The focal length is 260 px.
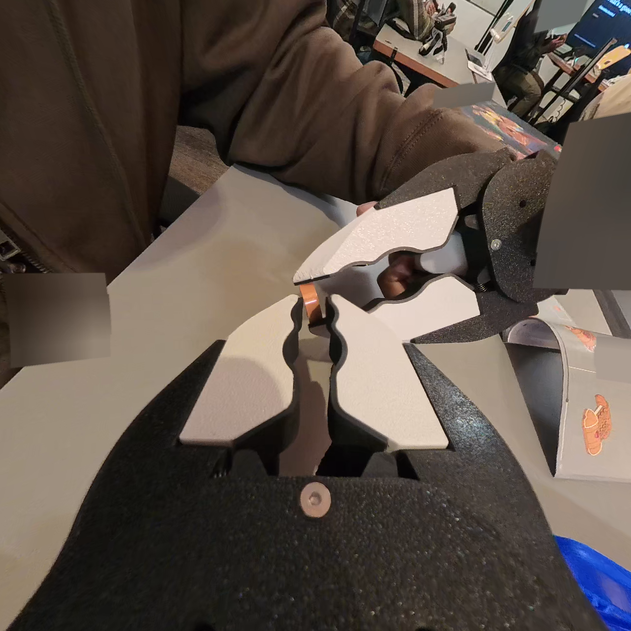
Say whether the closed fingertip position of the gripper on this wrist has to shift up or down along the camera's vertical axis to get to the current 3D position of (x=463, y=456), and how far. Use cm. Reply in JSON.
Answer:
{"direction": "down", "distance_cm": 4.1}

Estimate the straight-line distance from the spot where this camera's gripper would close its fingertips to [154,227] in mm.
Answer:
209

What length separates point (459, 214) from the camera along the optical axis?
0.146 m

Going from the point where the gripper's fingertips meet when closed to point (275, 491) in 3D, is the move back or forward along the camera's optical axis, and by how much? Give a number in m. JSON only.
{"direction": "back", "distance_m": 0.094}

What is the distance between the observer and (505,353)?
0.964 feet

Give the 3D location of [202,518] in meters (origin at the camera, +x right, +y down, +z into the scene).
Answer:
(-0.020, 0.036, 0.047)

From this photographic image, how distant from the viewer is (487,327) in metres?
0.145

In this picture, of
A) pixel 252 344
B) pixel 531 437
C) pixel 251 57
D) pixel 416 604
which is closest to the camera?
pixel 416 604

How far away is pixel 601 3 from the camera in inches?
138.85

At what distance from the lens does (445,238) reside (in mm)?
136

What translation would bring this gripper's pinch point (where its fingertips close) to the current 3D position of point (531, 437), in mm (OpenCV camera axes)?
(201, 122, 102)

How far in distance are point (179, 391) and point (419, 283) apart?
12.6 cm

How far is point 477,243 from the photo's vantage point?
0.141 metres

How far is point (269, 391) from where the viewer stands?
76mm

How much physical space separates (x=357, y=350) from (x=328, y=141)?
0.263 m

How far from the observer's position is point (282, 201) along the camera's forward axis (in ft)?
1.029

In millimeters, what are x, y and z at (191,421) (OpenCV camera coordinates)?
(-32, 27, 68)

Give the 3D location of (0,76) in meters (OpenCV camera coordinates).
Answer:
(-0.148, -0.112, 0.125)

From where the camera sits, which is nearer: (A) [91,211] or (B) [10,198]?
(B) [10,198]

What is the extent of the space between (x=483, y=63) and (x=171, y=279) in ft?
8.668

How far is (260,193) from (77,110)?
0.174 meters

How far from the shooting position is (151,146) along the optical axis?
222 mm

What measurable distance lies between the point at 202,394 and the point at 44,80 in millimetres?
191

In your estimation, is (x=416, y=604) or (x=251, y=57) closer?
(x=416, y=604)

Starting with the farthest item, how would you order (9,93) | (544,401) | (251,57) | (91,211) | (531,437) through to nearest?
1. (544,401)
2. (531,437)
3. (251,57)
4. (91,211)
5. (9,93)

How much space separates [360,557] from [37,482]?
18.6 centimetres

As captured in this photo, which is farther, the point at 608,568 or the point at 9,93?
the point at 9,93
